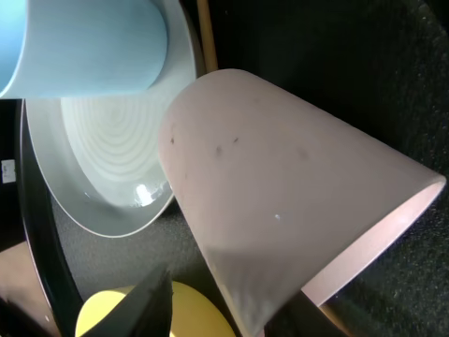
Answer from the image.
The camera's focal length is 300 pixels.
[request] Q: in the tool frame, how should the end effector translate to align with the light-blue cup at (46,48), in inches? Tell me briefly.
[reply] 2.6 in to the left and 2.5 in up, roughly.
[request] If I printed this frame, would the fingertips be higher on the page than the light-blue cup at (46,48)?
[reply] No.
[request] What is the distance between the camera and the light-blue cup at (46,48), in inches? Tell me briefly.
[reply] 4.6 in.
